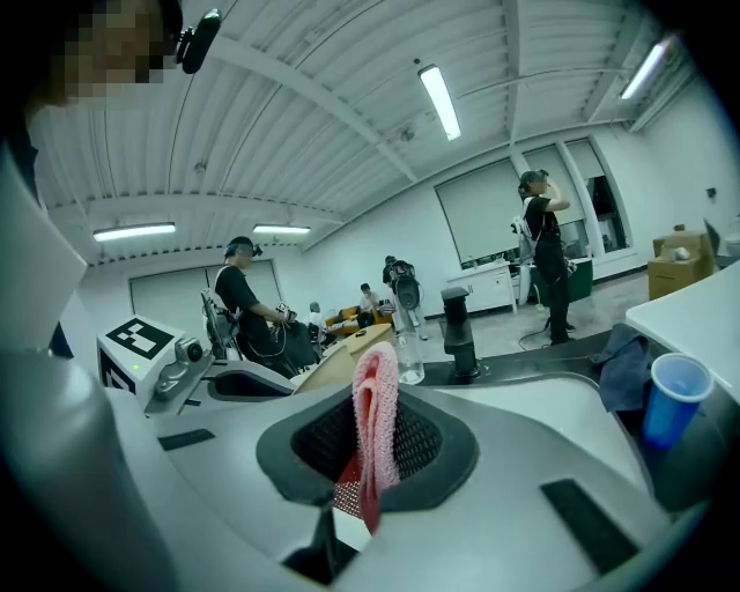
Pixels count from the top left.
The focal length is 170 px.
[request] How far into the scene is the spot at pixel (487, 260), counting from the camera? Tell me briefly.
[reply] About 9.4 ft.
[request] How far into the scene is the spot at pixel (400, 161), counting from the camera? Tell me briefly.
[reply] About 7.6 ft.
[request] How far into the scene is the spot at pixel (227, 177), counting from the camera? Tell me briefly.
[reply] About 5.3 ft.
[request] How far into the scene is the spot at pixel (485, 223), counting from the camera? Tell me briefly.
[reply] About 9.1 ft.
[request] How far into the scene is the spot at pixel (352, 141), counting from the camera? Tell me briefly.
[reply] About 6.1 ft.
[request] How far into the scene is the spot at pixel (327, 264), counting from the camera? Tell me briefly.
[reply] About 15.3 ft.
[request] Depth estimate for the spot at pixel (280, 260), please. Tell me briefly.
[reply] Estimated at 14.7 ft.
